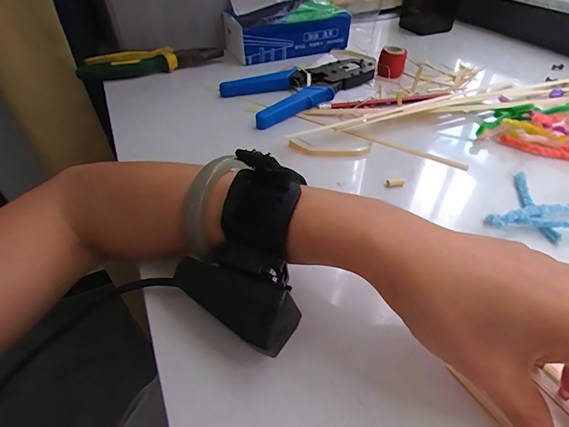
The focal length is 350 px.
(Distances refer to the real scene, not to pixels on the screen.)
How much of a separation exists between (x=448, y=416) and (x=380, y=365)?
3.8 centimetres

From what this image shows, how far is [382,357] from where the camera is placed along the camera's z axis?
0.20 metres

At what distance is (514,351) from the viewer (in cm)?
13.6

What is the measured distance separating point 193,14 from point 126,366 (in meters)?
0.97

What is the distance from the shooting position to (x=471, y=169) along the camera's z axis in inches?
14.59

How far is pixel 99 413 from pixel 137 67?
0.95 meters

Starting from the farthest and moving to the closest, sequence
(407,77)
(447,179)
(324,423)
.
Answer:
(407,77)
(447,179)
(324,423)

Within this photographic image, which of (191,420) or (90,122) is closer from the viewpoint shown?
(191,420)

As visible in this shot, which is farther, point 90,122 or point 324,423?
point 90,122

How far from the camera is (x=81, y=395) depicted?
0.99 meters

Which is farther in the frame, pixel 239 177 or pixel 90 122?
pixel 90 122

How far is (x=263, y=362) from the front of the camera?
18.9 cm

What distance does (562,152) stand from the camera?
0.33 metres

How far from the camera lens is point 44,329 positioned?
1089 millimetres

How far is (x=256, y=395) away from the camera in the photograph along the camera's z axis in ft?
0.58

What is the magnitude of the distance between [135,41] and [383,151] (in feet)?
1.75

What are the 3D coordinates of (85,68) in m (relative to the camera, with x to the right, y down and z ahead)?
(-0.256, -0.187, 0.453)

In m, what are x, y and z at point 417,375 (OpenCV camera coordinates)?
(0.071, 0.086, 0.188)

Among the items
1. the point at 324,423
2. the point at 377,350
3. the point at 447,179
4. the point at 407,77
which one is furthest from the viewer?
the point at 407,77

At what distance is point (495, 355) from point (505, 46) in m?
0.61

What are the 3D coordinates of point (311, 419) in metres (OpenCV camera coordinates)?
(0.013, 0.100, 0.171)

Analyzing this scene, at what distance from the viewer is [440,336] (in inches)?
5.74
